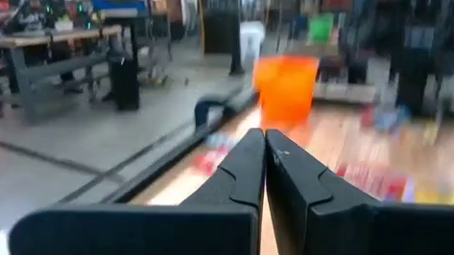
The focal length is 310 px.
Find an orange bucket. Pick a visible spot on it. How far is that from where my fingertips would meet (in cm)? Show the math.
Where the fingertips would meet: at (267, 145), depth ≈ 11.0 cm
Orange bucket: at (284, 74), depth ≈ 65.5 cm
Ahead = object depth − fingertip depth = 65.5 − 11.0 = 54.5 cm
Right of the fingertips ≈ 8.7 cm
Down from the fingertips ≈ -5.4 cm
Distance = √(ahead² + right² + down²) = √(54.5² + 8.7² + (-5.4)²) = 55.5 cm
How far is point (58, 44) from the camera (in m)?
3.45
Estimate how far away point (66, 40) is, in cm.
344.8
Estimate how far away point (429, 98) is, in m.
0.68
